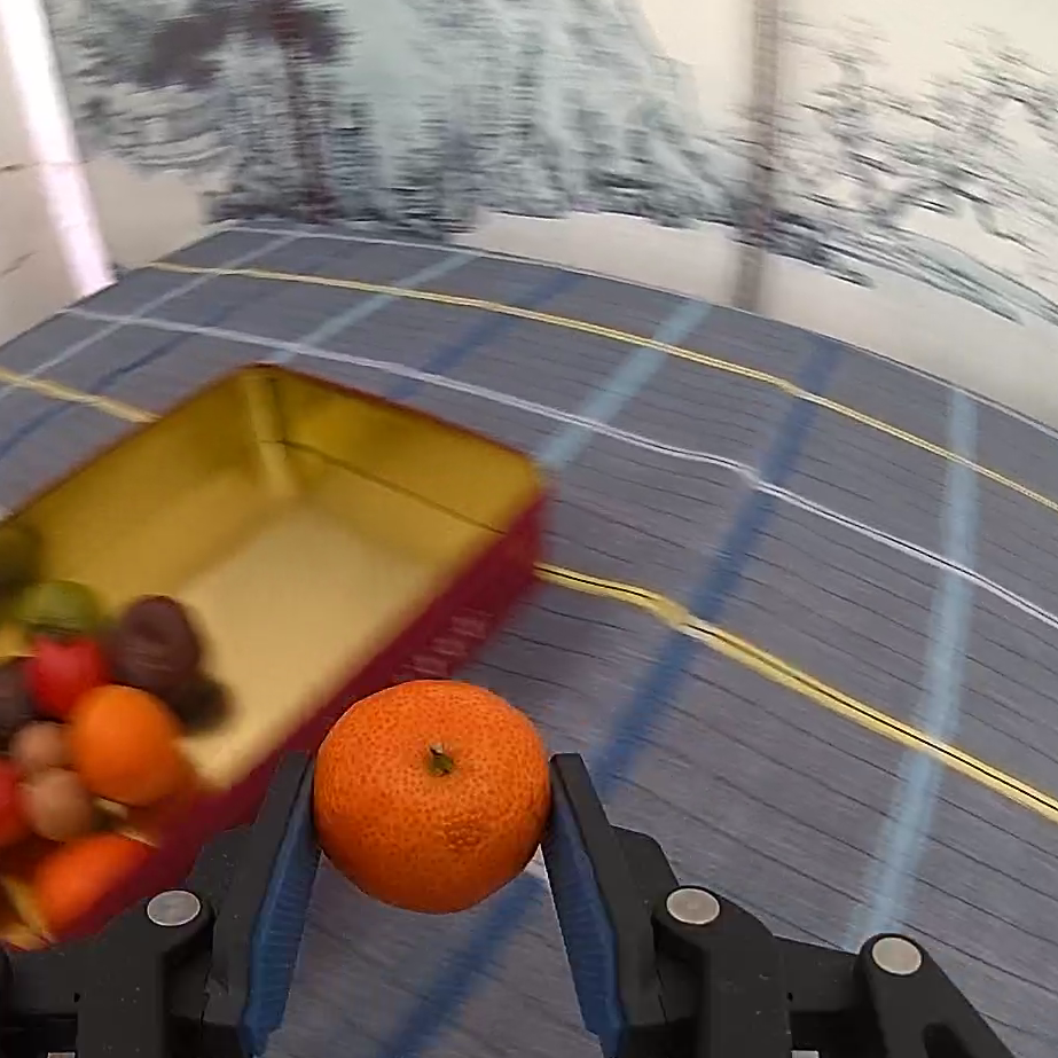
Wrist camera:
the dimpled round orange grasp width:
3.5 centimeters.
